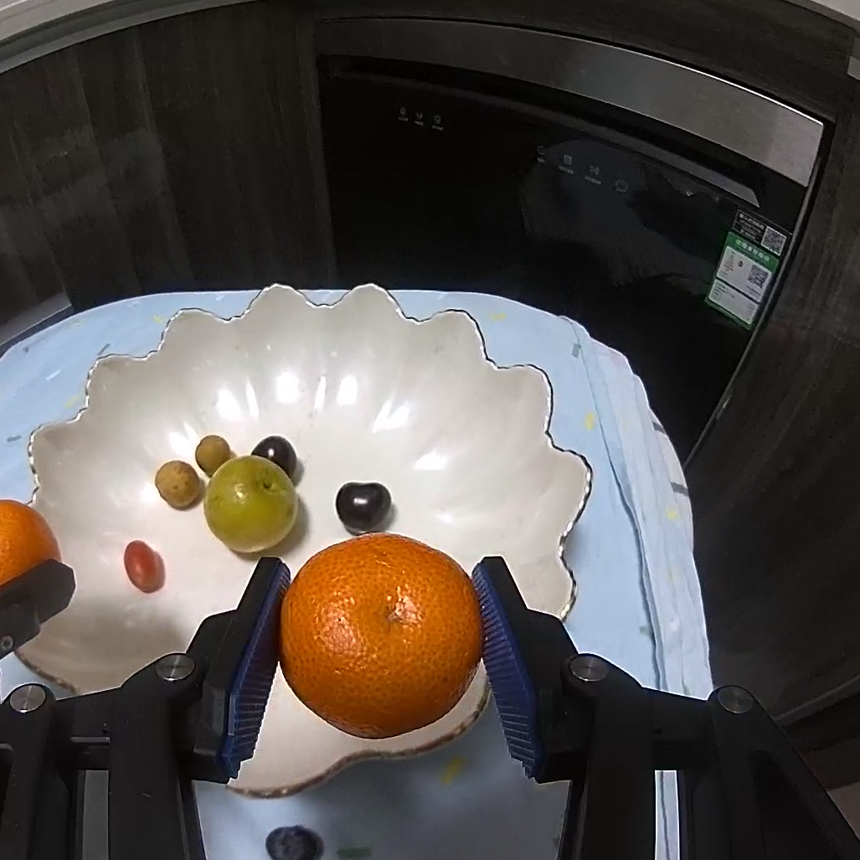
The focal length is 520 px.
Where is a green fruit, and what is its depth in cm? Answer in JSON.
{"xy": [249, 494], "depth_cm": 23.9}
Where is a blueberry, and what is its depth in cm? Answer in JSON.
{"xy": [290, 845], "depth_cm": 16.0}
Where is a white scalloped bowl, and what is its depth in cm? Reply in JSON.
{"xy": [393, 399], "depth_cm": 31.0}
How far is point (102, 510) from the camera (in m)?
0.264
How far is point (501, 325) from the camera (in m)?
0.380
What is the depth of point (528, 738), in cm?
6.5
